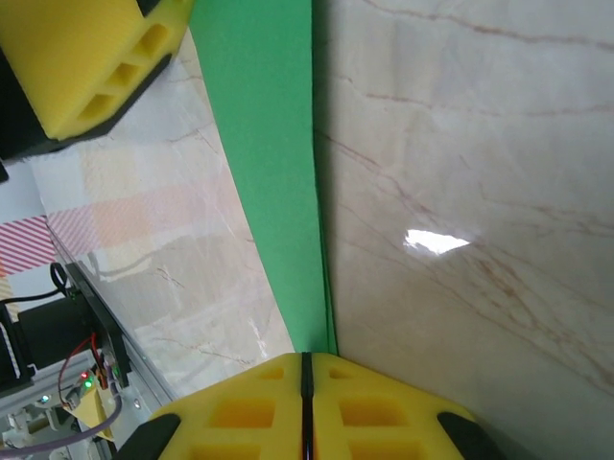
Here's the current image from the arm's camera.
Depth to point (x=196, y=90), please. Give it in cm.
10.5 cm
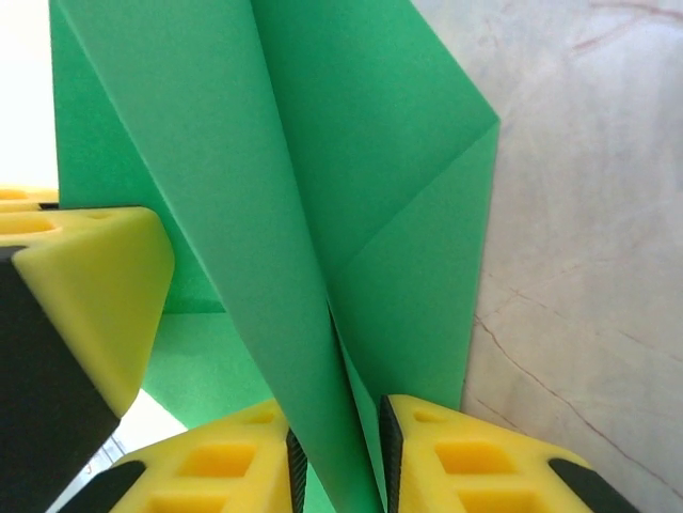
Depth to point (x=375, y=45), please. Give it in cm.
7.3 cm
